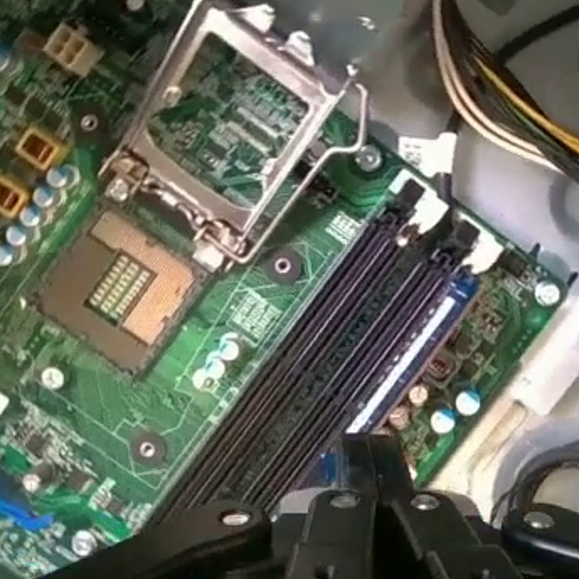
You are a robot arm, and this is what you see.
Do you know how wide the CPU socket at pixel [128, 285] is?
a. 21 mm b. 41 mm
b. 41 mm
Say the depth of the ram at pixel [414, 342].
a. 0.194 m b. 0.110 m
a. 0.194 m
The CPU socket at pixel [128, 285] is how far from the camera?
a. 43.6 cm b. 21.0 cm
b. 21.0 cm
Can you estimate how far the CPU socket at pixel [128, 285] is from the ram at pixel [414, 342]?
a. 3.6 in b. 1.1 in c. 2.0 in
a. 3.6 in
